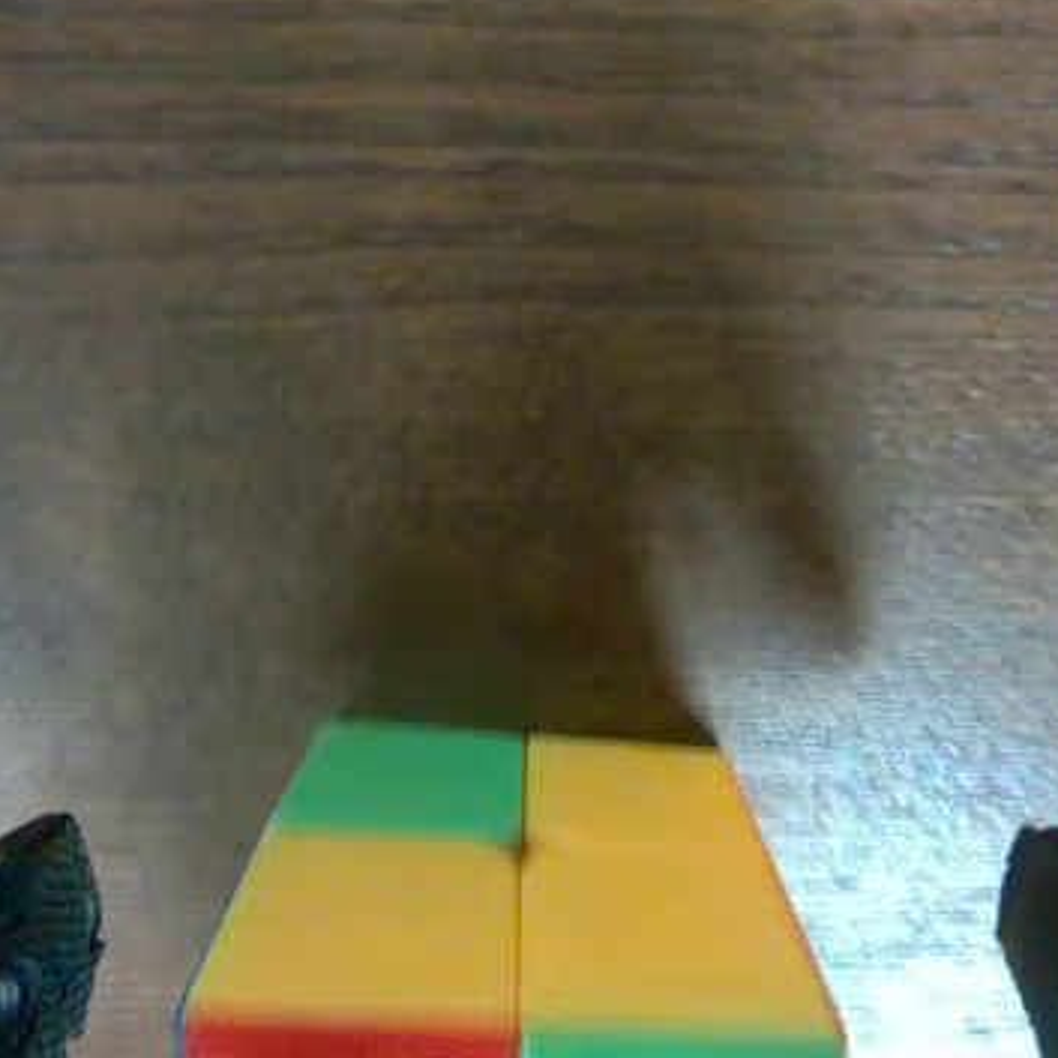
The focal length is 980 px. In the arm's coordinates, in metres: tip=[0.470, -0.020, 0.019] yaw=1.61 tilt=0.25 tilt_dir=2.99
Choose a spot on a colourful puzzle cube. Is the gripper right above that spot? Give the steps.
Colourful puzzle cube: at (514, 891)
Spot straight below the gripper: (558, 871)
Offset right in the picture ≈ -0.005 m
Offset up in the picture ≈ 0.003 m
Picture right, in the arm's axes = (cos(yaw), sin(yaw)) = (cos(1.61), sin(1.61)) = (-0.039, 0.999)
Picture up, in the arm's axes = (-sin(yaw), cos(yaw)) = (-0.999, -0.039)
Move = offset right × picture right + offset up × picture up = -0.005 × (-0.039, 0.999) + 0.003 × (-0.999, -0.039) = (-0.003, -0.005) m
New position = tip + move = (0.470, -0.020) + (-0.003, -0.005) = (0.467, -0.025) m
Distance to move = √((-0.003)² + (-0.005)²) = 0.006 m
Lined up (within 0.02 m)? 0.006 < 0.02, so yes
